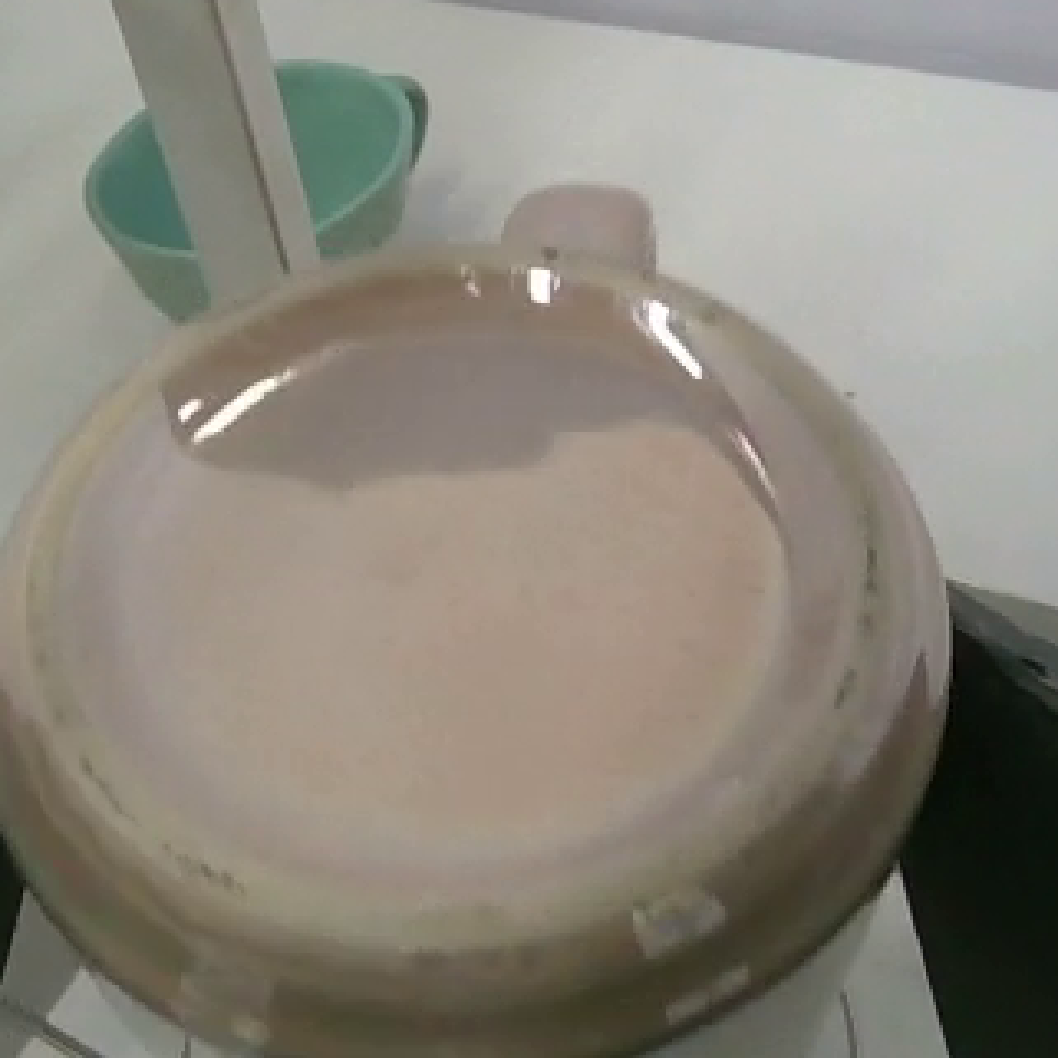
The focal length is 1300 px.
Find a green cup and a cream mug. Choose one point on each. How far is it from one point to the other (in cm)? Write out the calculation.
Green cup: at (357, 123), depth: about 37.9 cm
Cream mug: at (459, 644), depth: about 9.5 cm
Difference in the image plane: about 11.0 cm
Depth difference = 37.9 - 9.5 = 28.4 cm
Distance = sqrt(difference in the image plane^2 + depth difference^2) = sqrt(11.0^2 + 28.4^2) = 30.5 cm
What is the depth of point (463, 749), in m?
0.089
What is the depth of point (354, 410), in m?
0.112
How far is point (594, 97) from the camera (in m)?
0.466
